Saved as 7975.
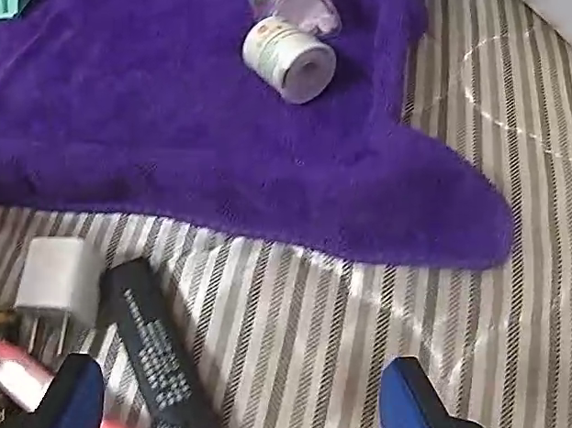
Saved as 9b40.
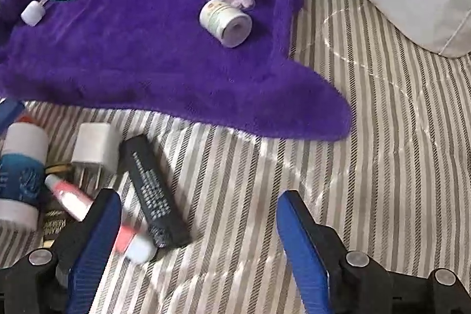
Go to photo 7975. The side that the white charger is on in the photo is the left.
